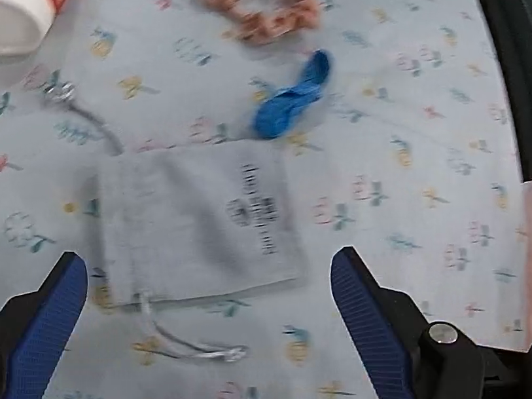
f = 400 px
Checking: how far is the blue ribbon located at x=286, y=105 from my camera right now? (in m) 0.214 meters.
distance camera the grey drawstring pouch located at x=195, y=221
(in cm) 19.3 centimeters.
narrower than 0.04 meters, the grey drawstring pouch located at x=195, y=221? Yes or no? No.
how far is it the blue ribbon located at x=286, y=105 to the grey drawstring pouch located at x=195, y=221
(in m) 0.078 meters.
